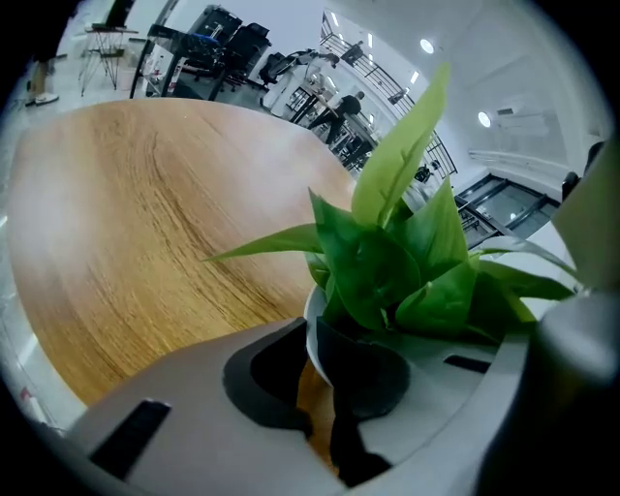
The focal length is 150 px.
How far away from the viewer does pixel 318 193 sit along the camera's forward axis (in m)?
0.325

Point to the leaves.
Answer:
[387, 262]

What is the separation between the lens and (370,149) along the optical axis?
1.221 metres
